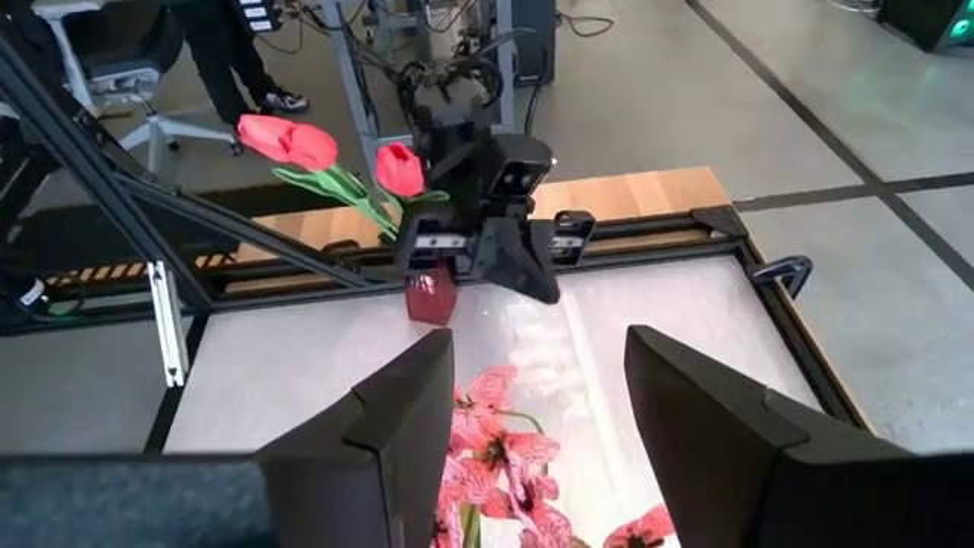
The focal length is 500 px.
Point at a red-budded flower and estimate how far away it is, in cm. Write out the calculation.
Position in the image: (401, 168)
Opposite edges: (400, 143), (400, 195)
Apparent span = 195 − 143 = 52 px
Real span ≈ 4.3 cm
Depth = focal length × real span ÷ apparent span = 500 × 4.3 ÷ 52 = 41.3 cm
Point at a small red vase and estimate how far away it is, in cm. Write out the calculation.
Position in the image: (431, 288)
Opposite edges: (405, 294), (455, 294)
Apparent span = 455 − 405 = 50 px
Real span ≈ 6.1 cm
Depth = focal length × real span ÷ apparent span = 500 × 6.1 ÷ 50 = 61.0 cm
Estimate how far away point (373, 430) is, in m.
0.063
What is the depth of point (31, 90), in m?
0.433
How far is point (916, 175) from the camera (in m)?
1.919
